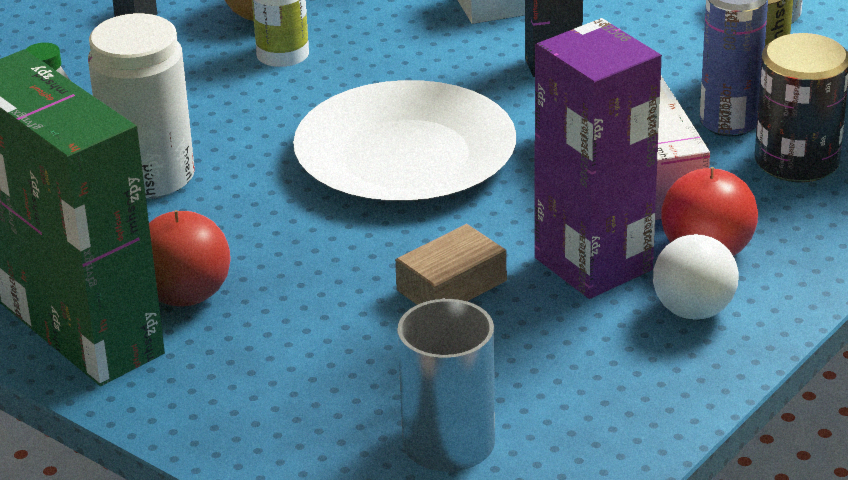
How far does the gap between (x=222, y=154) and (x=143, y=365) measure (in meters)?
0.302

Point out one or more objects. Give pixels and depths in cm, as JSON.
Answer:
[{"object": "block", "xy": [452, 267], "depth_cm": 171.6}, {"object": "ball", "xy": [695, 277], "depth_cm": 166.4}]

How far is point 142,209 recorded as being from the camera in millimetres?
1607

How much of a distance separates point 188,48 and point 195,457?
60.2cm

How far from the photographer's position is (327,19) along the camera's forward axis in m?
2.117

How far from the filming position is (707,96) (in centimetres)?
191.0

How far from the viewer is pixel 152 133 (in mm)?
1823

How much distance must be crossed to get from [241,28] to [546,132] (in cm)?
51.0

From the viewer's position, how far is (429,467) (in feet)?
5.148

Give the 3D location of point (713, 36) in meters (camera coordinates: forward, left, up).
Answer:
(1.872, -0.251, 0.177)

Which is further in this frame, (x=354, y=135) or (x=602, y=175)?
(x=354, y=135)

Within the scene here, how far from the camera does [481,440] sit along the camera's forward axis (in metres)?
1.563

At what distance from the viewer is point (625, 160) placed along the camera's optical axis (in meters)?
1.677

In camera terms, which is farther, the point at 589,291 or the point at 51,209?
the point at 589,291

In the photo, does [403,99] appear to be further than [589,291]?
Yes

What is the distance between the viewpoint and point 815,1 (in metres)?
2.120

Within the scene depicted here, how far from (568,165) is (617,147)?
4.4 cm

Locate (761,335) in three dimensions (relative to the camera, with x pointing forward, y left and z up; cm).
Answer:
(168.8, -26.4, -7.5)
